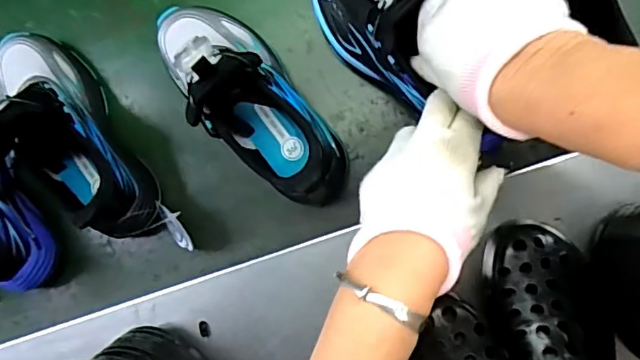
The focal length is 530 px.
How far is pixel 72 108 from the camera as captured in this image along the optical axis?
1.461 ft

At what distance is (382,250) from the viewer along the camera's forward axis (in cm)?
29.3

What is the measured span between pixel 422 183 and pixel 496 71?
7.4 cm

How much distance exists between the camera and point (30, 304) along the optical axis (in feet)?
1.71

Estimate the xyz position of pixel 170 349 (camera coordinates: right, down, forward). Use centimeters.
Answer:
(-12.4, 14.0, 43.6)

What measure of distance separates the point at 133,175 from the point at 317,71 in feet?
0.62

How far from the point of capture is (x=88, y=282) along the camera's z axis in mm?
509

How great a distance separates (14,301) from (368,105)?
0.40m

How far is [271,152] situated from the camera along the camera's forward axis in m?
0.45

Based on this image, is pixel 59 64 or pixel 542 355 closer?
pixel 542 355

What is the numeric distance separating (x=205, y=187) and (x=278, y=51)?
143mm

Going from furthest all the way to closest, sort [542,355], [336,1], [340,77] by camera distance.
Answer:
[340,77] > [336,1] > [542,355]

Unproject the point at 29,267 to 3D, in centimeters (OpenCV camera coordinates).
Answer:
(-26.4, 8.0, 47.9)

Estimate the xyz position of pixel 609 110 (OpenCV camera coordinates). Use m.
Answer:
(0.133, -0.032, 0.246)

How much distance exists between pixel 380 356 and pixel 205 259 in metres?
0.27

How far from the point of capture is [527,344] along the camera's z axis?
0.35 metres

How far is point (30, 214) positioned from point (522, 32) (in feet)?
1.45

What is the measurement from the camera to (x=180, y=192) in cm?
50.5

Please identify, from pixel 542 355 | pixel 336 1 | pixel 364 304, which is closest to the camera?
pixel 364 304

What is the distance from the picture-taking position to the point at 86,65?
20.28 inches

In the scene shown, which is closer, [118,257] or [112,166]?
[112,166]

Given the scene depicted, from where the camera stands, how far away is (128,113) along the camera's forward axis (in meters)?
0.52

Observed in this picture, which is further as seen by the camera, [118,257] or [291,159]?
[118,257]
